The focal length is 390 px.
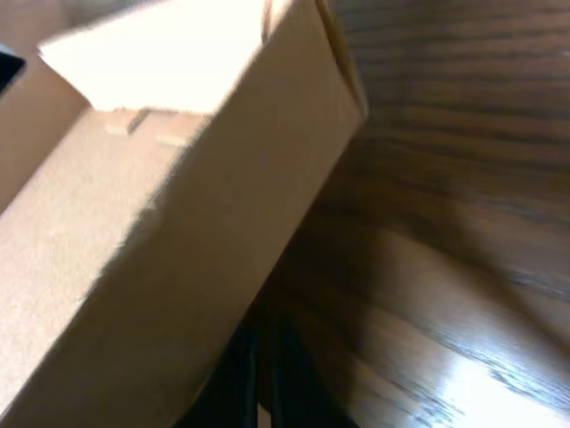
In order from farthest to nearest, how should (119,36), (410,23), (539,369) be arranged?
1. (119,36)
2. (410,23)
3. (539,369)

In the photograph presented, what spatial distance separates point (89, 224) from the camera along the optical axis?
0.15 m

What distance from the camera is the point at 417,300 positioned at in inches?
4.64

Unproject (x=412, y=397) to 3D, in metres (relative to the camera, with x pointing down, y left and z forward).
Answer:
(0.055, -0.038, 0.119)

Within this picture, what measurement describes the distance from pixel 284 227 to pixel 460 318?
0.188ft

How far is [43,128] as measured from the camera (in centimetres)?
20.8

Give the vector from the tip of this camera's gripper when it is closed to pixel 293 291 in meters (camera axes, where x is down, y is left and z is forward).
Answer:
(-0.004, -0.011, 0.057)

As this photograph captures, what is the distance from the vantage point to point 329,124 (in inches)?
3.78

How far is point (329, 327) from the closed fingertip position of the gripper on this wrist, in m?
0.05

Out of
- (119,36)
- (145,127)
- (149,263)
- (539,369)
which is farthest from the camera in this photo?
(145,127)

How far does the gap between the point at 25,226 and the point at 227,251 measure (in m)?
0.15

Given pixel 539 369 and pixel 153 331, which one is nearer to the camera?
pixel 153 331

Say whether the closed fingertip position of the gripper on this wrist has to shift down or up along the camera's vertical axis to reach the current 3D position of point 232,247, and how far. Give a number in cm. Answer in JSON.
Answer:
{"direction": "up", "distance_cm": 2.7}

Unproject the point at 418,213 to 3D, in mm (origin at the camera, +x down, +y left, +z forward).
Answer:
(0, -40, 118)

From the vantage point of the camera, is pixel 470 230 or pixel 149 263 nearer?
pixel 149 263

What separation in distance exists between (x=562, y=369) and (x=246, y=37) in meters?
0.12

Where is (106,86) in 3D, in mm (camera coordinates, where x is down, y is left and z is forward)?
(-66, 93, 192)

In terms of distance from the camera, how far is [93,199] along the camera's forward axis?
0.16 m

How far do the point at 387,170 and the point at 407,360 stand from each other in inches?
2.31

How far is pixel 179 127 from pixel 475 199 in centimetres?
11.6

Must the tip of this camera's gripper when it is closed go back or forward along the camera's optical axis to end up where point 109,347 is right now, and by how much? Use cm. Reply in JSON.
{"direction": "back", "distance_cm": 3.1}

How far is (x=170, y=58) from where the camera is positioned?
0.468 ft

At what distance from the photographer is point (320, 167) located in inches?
3.86

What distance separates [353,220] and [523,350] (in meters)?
0.06

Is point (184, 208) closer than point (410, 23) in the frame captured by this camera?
Yes

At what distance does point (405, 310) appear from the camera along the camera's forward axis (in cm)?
12.1

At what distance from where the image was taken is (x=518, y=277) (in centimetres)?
10.1
